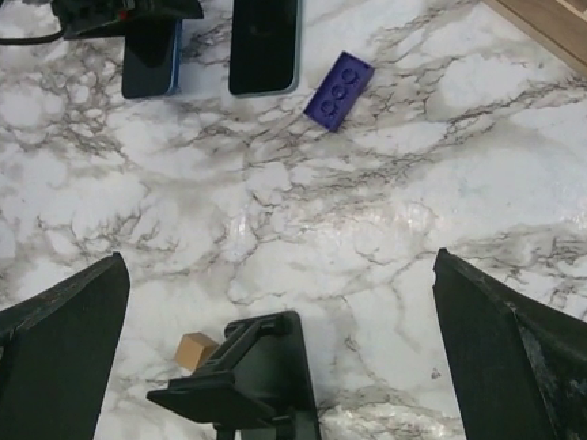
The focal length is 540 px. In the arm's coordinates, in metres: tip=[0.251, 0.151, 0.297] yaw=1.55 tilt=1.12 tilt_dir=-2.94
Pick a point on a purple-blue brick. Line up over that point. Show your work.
Purple-blue brick: pixel (344, 83)
Where the gripper would land: (451, 292)
Error right in the picture ≈ -0.074 m
Error up in the picture ≈ 0.176 m
Picture right, in the arm's axes = (cos(yaw), sin(yaw)) = (cos(1.55), sin(1.55)) = (0.021, 1.000)
Picture up, in the arm's axes = (-sin(yaw), cos(yaw)) = (-1.000, 0.021)
Move = error right * picture right + error up * picture up = -0.074 * (0.021, 1.000) + 0.176 * (-1.000, 0.021) = (-0.178, -0.070) m
New position = tip + move = (0.251, 0.151) + (-0.178, -0.070) = (0.073, 0.081) m
Length of the move = sqrt((-0.178)^2 + (-0.070)^2) = 0.191 m
Already lined up (within 0.02 m)? 0.191 >= 0.02, so no
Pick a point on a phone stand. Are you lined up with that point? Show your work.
Phone stand: pixel (230, 386)
Where the gripper would land: (451, 292)
Error right in the picture ≈ -0.123 m
Error up in the picture ≈ -0.059 m
Picture right, in the arm's axes = (cos(yaw), sin(yaw)) = (cos(1.55), sin(1.55)) = (0.021, 1.000)
Picture up, in the arm's axes = (-sin(yaw), cos(yaw)) = (-1.000, 0.021)
Move = error right * picture right + error up * picture up = -0.123 * (0.021, 1.000) + (-0.059) * (-1.000, 0.021) = (0.056, -0.124) m
New position = tip + move = (0.251, 0.151) + (0.056, -0.124) = (0.307, 0.027) m
Length of the move = sqrt(0.056^2 + (-0.124)^2) = 0.136 m
Lined up (within 0.02 m)? 0.136 >= 0.02, so no
